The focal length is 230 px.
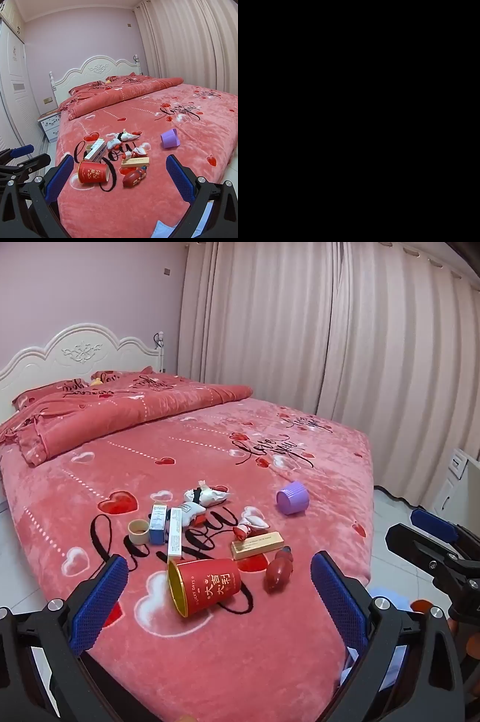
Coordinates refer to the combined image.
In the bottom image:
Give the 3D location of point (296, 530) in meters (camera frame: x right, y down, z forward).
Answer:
(0.114, 0.095, 0.439)

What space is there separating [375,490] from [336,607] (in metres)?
2.178

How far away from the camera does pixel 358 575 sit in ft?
1.239

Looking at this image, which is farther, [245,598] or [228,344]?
[228,344]

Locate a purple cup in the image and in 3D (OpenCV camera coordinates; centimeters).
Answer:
[292,497], at (10.8, 3.1, 45.9)

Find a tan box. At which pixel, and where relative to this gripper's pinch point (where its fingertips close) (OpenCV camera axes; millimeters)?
(258, 545), offset (44, 63, 245)

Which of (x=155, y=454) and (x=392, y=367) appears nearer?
(x=155, y=454)

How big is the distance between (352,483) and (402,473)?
147.5cm

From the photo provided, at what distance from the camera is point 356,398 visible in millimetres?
1640

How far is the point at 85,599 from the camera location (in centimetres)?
6.4

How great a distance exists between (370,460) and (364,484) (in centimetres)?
36.1

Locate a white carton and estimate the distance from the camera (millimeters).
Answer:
(175, 536), 307 millimeters

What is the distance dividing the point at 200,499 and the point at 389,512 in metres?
1.738

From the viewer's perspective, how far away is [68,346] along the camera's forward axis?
1.226 meters

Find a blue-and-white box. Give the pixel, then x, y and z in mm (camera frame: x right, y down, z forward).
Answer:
(158, 523), at (-134, 69, 354)

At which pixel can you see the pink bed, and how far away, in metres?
[184, 666], 0.189 metres

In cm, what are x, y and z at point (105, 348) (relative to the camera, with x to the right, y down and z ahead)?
(-118.2, -125.6, 154.7)

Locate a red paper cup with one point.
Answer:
[207, 586]

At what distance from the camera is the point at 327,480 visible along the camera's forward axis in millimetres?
663

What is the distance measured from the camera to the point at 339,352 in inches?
59.40

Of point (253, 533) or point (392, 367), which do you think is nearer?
point (253, 533)

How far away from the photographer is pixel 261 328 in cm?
177.3

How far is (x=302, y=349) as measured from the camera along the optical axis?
1.699 metres
